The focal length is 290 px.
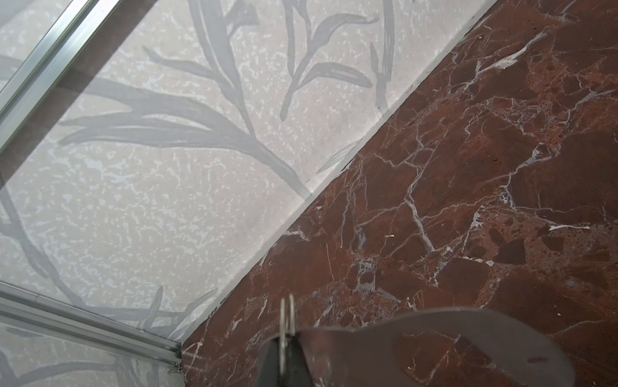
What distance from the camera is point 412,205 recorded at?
0.40m

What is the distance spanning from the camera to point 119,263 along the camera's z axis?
0.45m

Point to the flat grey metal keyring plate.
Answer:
(361, 357)

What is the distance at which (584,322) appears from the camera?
25.1cm

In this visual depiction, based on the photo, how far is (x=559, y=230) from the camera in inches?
11.49

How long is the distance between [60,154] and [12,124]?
6.6 cm

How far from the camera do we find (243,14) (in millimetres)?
387

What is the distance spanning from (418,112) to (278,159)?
0.778ft

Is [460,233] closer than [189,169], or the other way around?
[460,233]

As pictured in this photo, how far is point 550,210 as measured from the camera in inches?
11.99

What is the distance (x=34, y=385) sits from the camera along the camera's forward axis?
36.0 centimetres

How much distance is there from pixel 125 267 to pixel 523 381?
519 millimetres

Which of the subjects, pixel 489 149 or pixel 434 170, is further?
pixel 434 170

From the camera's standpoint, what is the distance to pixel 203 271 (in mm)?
526

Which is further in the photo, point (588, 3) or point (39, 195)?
point (588, 3)

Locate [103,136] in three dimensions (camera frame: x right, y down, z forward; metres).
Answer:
(-0.277, -0.072, 0.368)

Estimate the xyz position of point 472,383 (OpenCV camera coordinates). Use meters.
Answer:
(0.142, 0.155, 0.269)

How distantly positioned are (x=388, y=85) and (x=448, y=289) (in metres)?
0.35
